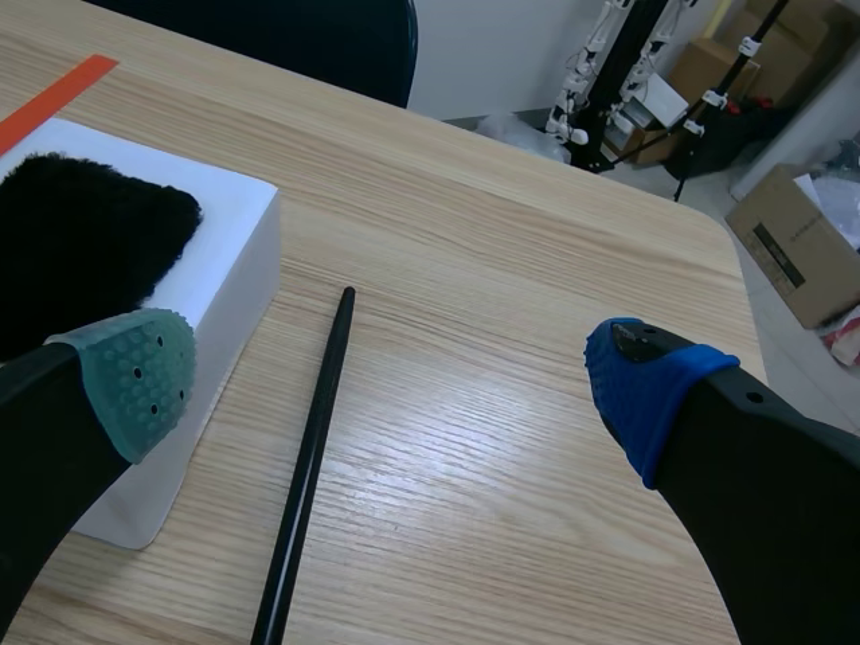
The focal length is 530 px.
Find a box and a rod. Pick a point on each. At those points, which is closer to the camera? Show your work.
Box: at (804, 255), depth: about 165.0 cm
Rod: at (278, 587), depth: about 22.7 cm
Compare the depths: 22.7 < 165.0
Closer to the camera: rod
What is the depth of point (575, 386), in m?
0.332
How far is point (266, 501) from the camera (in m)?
0.248
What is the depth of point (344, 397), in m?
0.288
